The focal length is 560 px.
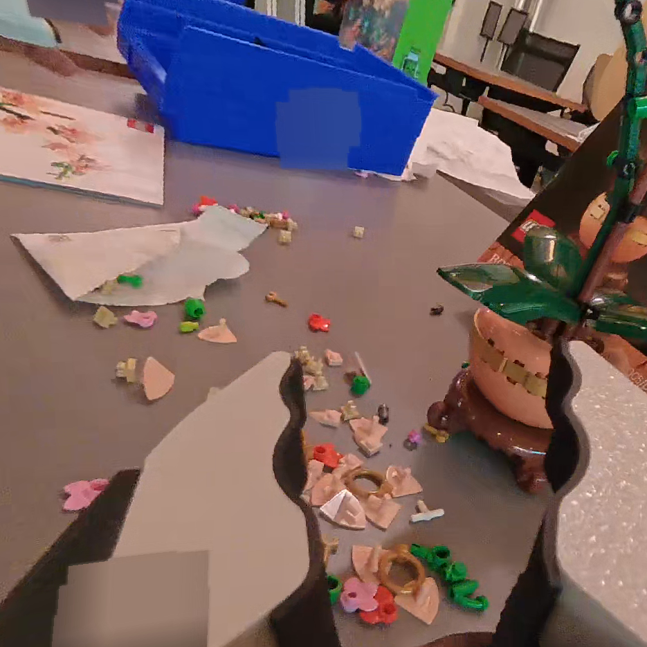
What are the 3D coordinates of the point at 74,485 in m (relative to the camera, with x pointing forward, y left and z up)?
(0.216, 0.086, -0.060)

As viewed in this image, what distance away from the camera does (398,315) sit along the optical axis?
39.7 centimetres

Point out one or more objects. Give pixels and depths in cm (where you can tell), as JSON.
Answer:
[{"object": "open instruction booklet", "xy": [1, 144], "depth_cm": 48.3}, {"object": "bin", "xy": [268, 85]}, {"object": "bench", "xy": [8, 380], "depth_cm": 26.3}, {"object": "flowerpot", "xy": [504, 365], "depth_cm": 24.3}]

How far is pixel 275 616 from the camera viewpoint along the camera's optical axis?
0.215 feet

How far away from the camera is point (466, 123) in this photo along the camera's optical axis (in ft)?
3.275

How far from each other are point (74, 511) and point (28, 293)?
0.501 feet

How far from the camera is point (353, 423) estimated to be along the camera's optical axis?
0.911ft

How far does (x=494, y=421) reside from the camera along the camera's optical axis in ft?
0.861

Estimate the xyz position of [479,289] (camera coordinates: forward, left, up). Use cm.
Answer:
(19.2, -5.6, 1.2)

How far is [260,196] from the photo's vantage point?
0.536 metres

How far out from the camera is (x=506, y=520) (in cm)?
23.9

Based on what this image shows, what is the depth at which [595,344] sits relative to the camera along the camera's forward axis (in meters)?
0.258
